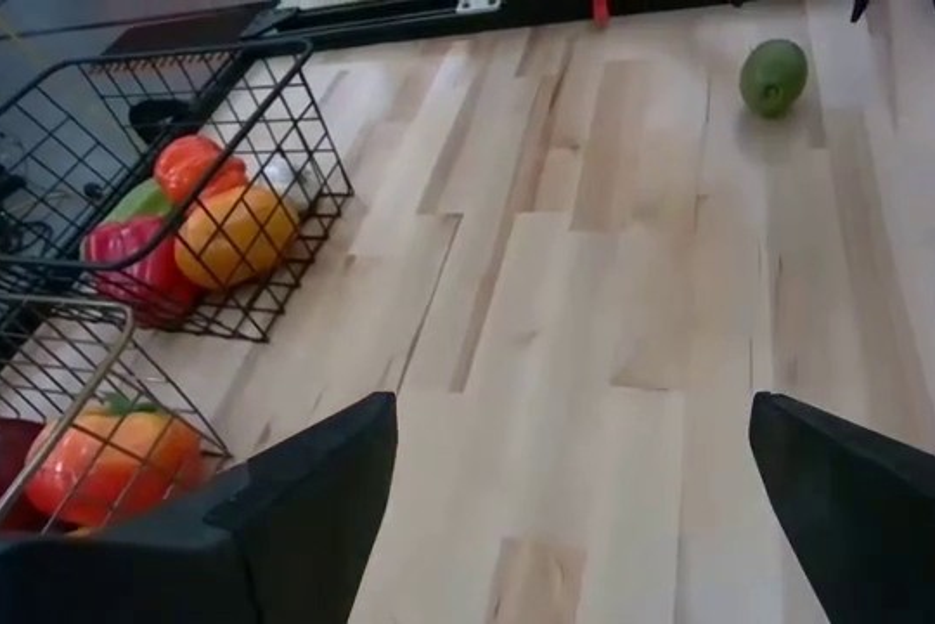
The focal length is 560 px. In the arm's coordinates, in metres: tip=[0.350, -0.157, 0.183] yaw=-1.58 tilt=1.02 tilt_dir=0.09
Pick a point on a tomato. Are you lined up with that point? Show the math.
Tomato: pixel (153, 441)
Where the gripper would land if lowered vertically: (617, 609)
Error right in the image ~ -0.241 m
Error up in the image ~ 0.081 m
Image right, in the arm's axes = (cos(yaw), sin(yaw)) = (cos(-1.58), sin(-1.58)) = (-0.009, -1.000)
Image up, in the arm's axes = (-sin(yaw), cos(yaw)) = (1.000, -0.009)
Move = error right * image right + error up * image up = -0.241 * (-0.009, -1.000) + 0.081 * (1.000, -0.009) = (0.083, 0.240) m
New position = tip + move = (0.350, -0.157) + (0.083, 0.240) = (0.433, 0.083) m
Distance to move = sqrt(0.083**2 + 0.240**2) = 0.254 m
Lined up (within 0.02 m)? 0.254 >= 0.02, so no
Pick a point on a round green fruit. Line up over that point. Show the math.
Round green fruit: pixel (776, 70)
Where the gripper would land if lowered vertically: (617, 609)
Error right in the image ~ 0.150 m
Error up in the image ~ 0.339 m
Image right, in the arm's axes = (cos(yaw), sin(yaw)) = (cos(-1.58), sin(-1.58)) = (-0.009, -1.000)
Image up, in the arm's axes = (-sin(yaw), cos(yaw)) = (1.000, -0.009)
Move = error right * image right + error up * image up = 0.150 * (-0.009, -1.000) + 0.339 * (1.000, -0.009) = (0.338, -0.153) m
New position = tip + move = (0.350, -0.157) + (0.338, -0.153) = (0.688, -0.310) m
Distance to move = sqrt(0.338**2 + (-0.153)**2) = 0.371 m
Already lined up (within 0.02 m)? 0.371 >= 0.02, so no
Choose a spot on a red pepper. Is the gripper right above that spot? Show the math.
Red pepper: pixel (149, 285)
Where the gripper would land if lowered vertically: (617, 609)
Error right in the image ~ -0.317 m
Error up in the image ~ 0.216 m
Image right, in the arm's axes = (cos(yaw), sin(yaw)) = (cos(-1.58), sin(-1.58)) = (-0.009, -1.000)
Image up, in the arm's axes = (-sin(yaw), cos(yaw)) = (1.000, -0.009)
Move = error right * image right + error up * image up = -0.317 * (-0.009, -1.000) + 0.216 * (1.000, -0.009) = (0.219, 0.315) m
New position = tip + move = (0.350, -0.157) + (0.219, 0.315) = (0.569, 0.158) m
Distance to move = sqrt(0.219**2 + 0.315**2) = 0.384 m
Lined up (within 0.02 m)? 0.384 >= 0.02, so no
